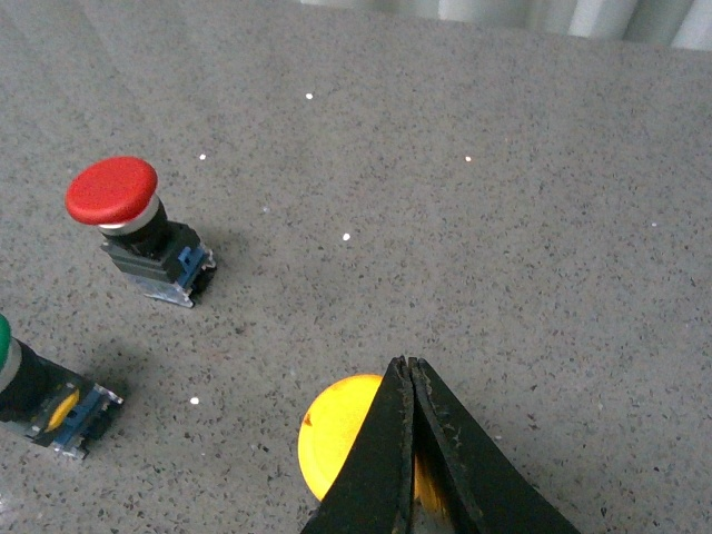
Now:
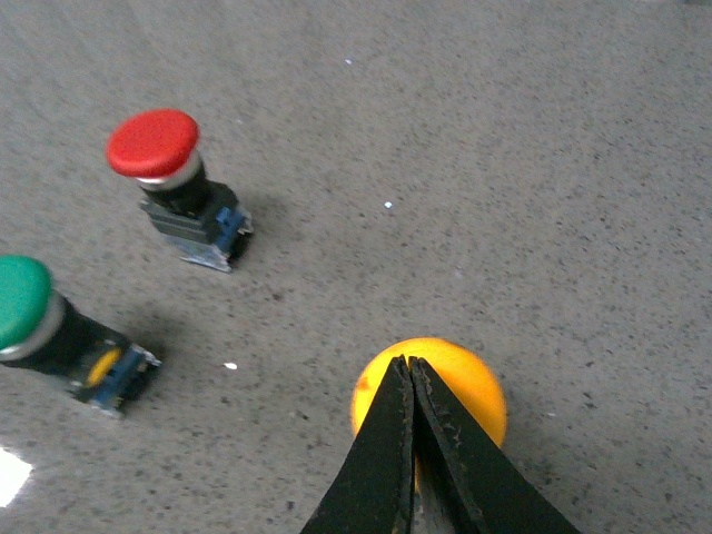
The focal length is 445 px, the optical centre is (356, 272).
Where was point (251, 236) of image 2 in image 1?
[214, 271]
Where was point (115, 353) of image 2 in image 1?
[75, 395]
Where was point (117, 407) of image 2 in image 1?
[79, 447]
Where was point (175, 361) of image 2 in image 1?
[138, 398]
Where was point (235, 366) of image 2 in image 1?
[198, 401]
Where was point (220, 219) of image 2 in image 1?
[181, 258]
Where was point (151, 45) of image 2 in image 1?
[117, 80]
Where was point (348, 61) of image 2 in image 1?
[309, 96]
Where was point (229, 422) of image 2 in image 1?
[192, 457]
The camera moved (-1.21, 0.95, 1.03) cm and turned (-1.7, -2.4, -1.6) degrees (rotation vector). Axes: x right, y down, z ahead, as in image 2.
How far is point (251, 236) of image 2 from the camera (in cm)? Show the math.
Match in image 1: (214, 271)
Lens distortion: small
Corrected for the turn = (214, 271) rotated by (1.7, 2.4, 1.6) degrees = (234, 254)
Shift in y = 254 - 236 = 18 px
Pixels from centre = 254 - 272 = -18 px
Depth = (focal length * move down - pixels from centre * move ahead) / shift = (445 * 0.95 - (-18) * 1.03) / 18 = (422.75 - (-18.54)) / 18 = 441.29 / 18 = 24.5 cm
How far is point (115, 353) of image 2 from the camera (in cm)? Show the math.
Match in image 1: (75, 395)
Lens distortion: small
Corrected for the turn = (75, 395) rotated by (1.7, 2.4, 1.6) degrees = (99, 371)
Shift in y = 371 - 353 = 18 px
Pixels from centre = 371 - 272 = 99 px
Depth = (focal length * move down - pixels from centre * move ahead) / shift = (445 * 0.95 - 99 * 1.03) / 18 = (422.75 - 101.97) / 18 = 320.78 / 18 = 17.8 cm
